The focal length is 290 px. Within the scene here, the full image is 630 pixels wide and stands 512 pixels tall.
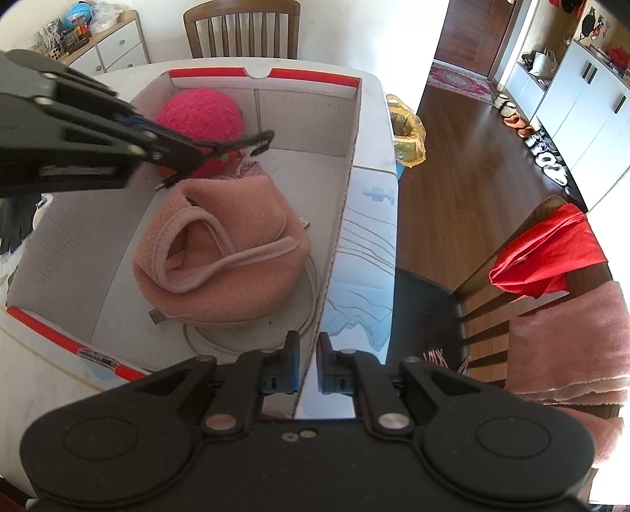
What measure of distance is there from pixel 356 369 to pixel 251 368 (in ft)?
0.109

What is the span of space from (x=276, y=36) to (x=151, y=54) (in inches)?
25.74

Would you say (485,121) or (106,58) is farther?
(485,121)

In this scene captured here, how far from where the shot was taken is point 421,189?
51.04 inches

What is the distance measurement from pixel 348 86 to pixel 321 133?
0.067m

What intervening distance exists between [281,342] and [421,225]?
1.123 m

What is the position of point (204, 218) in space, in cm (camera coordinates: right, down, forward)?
(-6.1, -3.0, 16.4)

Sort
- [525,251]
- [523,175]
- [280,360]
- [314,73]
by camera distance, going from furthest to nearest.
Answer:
[523,175]
[525,251]
[314,73]
[280,360]

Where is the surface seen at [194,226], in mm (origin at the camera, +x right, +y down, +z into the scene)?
(-69, -27, 167)

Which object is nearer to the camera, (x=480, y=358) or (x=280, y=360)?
(x=280, y=360)

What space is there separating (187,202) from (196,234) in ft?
0.068

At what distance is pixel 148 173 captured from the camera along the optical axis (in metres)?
0.266

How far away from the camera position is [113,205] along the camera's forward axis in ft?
0.743

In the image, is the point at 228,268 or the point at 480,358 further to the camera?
the point at 480,358

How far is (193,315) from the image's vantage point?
16.7 cm

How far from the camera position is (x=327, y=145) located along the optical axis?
1.003 feet

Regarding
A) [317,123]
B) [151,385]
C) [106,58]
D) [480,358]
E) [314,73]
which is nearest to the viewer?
[151,385]

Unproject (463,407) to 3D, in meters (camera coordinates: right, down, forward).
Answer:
(0.037, 0.033, 0.057)

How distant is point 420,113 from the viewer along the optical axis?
161.9 centimetres

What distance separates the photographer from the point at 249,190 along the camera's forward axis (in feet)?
0.610

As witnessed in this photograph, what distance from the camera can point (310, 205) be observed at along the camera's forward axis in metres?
0.285

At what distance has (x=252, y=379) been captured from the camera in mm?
76

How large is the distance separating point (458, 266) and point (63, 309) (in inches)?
49.04
